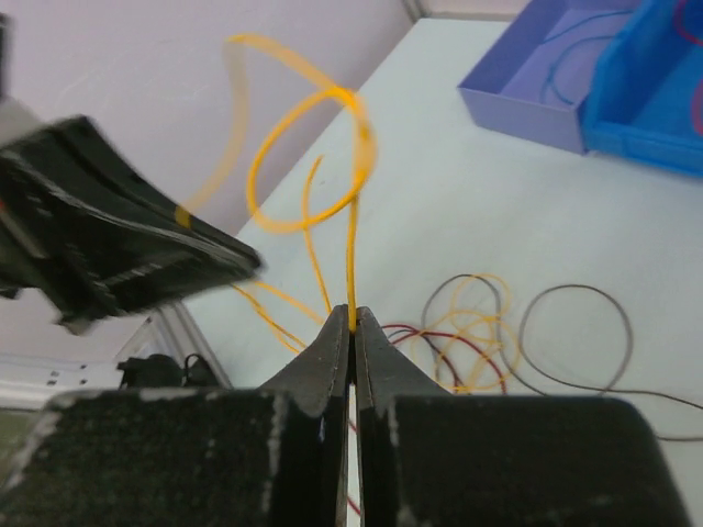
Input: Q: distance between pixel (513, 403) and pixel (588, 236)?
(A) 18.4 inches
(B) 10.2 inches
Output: A
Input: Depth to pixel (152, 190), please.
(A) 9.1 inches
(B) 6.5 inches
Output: A
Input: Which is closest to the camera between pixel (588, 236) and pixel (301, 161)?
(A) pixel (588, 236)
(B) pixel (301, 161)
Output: A
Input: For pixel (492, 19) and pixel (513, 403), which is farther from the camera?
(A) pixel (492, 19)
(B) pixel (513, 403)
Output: A
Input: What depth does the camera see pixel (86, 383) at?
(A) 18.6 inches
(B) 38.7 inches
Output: A
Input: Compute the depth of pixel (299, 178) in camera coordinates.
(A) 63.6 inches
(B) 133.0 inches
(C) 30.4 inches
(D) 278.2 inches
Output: C
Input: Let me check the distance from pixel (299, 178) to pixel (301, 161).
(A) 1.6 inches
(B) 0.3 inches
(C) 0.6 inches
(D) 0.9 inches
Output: A
